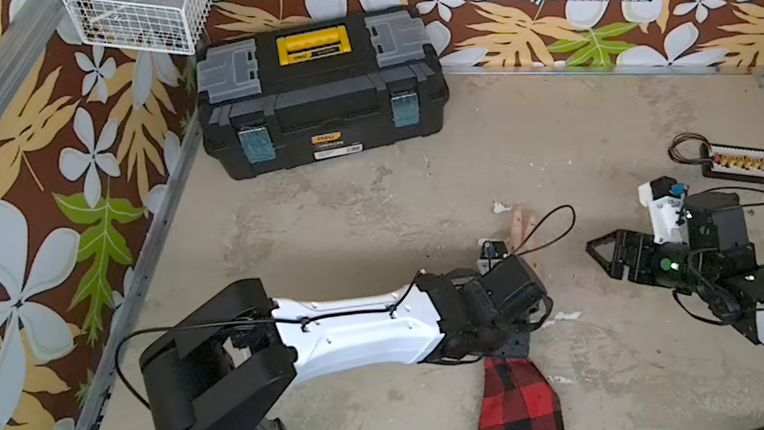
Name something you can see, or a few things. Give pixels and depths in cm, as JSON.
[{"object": "black charging board yellow connectors", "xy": [728, 162], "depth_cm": 106.6}, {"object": "red black wire loop", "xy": [705, 157], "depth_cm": 108.2}, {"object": "black plastic toolbox", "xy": [321, 90], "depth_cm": 97.0}]
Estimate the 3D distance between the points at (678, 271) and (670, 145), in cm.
40.7
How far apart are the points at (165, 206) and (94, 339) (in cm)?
26.5
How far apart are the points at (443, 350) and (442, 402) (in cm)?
27.1
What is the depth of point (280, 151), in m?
1.007
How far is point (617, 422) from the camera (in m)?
0.814
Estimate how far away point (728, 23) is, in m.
1.172
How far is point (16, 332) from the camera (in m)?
0.719
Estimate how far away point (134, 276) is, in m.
0.996
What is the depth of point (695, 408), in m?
0.827
